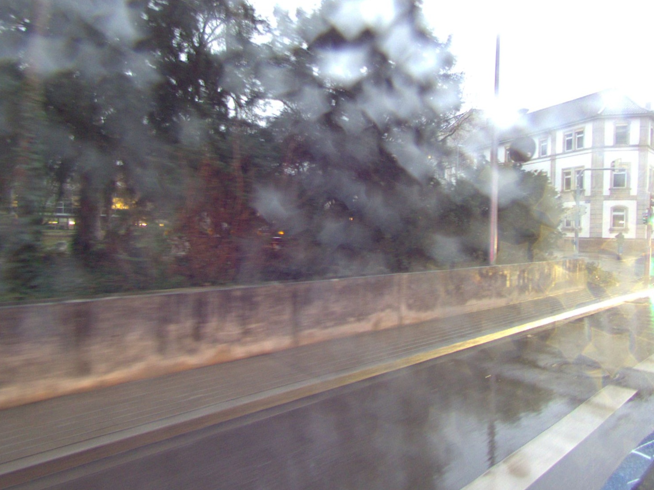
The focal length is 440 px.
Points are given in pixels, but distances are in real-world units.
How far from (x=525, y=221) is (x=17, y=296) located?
11833mm

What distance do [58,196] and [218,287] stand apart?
727 cm

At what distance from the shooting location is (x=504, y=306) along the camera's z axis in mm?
9143

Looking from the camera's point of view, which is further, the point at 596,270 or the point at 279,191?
the point at 596,270

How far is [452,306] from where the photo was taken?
25.9 ft

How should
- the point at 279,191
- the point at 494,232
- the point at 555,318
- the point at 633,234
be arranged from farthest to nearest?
the point at 633,234, the point at 494,232, the point at 555,318, the point at 279,191

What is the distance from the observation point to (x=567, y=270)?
38.1 feet

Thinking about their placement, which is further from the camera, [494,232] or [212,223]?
[494,232]

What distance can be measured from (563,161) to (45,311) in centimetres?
5035

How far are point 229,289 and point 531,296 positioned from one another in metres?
6.96

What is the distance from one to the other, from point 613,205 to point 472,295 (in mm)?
42146

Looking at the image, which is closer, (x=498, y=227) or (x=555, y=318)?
(x=555, y=318)

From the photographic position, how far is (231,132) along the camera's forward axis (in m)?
7.68

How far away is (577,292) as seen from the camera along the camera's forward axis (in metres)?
11.7

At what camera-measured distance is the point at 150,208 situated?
715 cm

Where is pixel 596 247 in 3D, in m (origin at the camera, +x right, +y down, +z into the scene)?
(25.06, 0.18, 43.37)

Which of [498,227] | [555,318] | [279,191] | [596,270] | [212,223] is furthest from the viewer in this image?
[596,270]

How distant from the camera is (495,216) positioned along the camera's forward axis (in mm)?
10470

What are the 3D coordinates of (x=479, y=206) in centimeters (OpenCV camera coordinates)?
(409, -101, 1221)

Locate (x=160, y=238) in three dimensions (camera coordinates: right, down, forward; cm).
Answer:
(-227, -8, 587)

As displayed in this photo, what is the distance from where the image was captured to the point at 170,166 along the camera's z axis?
7.32 meters

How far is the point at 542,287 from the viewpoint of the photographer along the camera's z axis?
34.7 ft

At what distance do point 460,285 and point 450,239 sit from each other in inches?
231
